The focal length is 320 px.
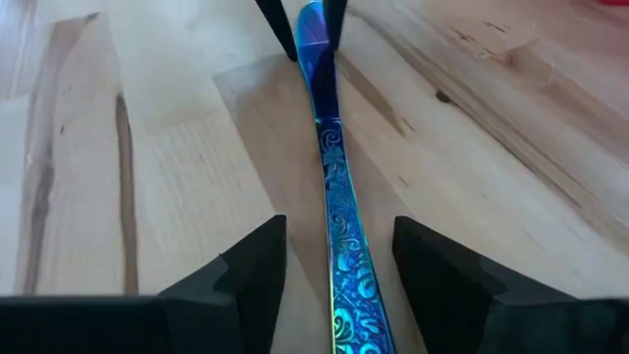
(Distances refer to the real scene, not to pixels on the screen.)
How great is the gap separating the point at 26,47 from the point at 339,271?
0.723 ft

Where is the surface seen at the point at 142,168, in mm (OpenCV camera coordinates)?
(-70, -3, 131)

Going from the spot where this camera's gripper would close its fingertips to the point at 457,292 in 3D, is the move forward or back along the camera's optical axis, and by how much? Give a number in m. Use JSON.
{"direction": "back", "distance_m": 0.040}

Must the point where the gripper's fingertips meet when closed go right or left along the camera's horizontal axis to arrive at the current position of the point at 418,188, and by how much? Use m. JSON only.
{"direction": "right", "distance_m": 0.030}

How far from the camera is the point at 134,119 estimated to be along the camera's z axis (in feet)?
0.48

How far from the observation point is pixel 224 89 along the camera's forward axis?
15.7 cm

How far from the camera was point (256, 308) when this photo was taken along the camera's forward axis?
0.224 ft

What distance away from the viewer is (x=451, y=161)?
128 millimetres

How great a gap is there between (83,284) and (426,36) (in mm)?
193

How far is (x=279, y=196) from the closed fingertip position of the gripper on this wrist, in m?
0.03

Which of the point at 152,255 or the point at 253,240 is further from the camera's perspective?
the point at 152,255

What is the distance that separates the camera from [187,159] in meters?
0.13

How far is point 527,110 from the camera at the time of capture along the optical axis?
5.60 inches

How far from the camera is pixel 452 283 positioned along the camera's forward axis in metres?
0.07

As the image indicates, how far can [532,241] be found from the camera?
0.352 feet

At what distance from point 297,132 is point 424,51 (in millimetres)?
87

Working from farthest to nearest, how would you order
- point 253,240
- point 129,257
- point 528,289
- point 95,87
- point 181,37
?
point 181,37, point 95,87, point 129,257, point 253,240, point 528,289

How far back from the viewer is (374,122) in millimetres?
141

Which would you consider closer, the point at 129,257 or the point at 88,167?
the point at 129,257

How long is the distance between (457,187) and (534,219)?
0.03 meters

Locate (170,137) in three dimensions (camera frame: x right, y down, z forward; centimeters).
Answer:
(-6.2, -1.7, 14.0)

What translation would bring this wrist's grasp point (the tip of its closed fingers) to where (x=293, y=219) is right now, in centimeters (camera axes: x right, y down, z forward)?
(-1.7, -0.3, 0.6)

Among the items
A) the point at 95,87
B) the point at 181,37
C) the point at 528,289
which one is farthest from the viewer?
the point at 181,37

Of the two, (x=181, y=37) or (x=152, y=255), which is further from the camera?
(x=181, y=37)

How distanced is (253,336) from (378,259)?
5.3 cm

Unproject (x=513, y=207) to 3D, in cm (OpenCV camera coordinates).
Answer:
(7.3, 1.2, 11.5)

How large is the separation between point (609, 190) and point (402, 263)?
88 mm
